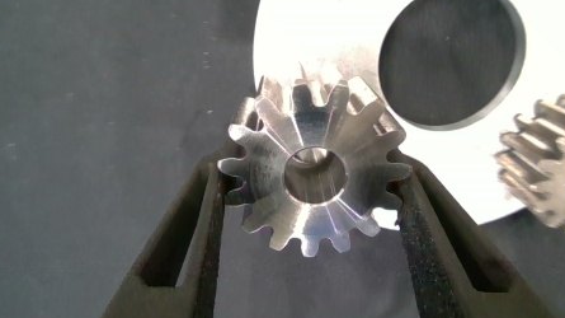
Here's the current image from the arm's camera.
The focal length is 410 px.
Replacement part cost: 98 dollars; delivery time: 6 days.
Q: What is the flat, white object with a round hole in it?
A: It is a round white plate.
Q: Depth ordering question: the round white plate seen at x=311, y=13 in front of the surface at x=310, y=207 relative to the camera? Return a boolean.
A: false
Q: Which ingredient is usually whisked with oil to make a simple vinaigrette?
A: Vinegar is usually whisked with oil to make a vinaigrette.
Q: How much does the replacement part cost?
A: 98 dollars
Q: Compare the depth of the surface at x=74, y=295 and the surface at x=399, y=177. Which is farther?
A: the surface at x=74, y=295
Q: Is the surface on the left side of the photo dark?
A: Yes, the surface there is dark.
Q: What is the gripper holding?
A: A metal gear
